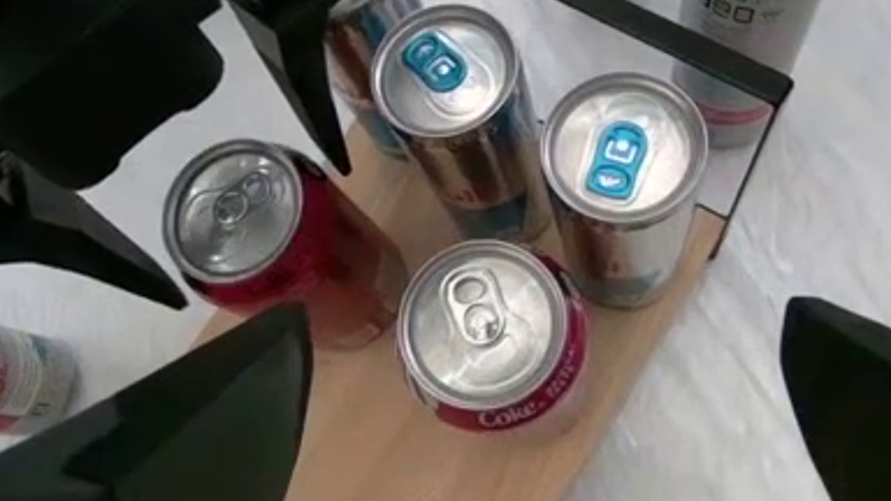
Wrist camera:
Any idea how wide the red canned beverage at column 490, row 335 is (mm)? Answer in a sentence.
The red canned beverage at column 490, row 335 has a width of 60 mm.
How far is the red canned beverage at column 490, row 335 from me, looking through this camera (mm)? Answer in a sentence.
The red canned beverage at column 490, row 335 has a depth from the camera of 237 mm.
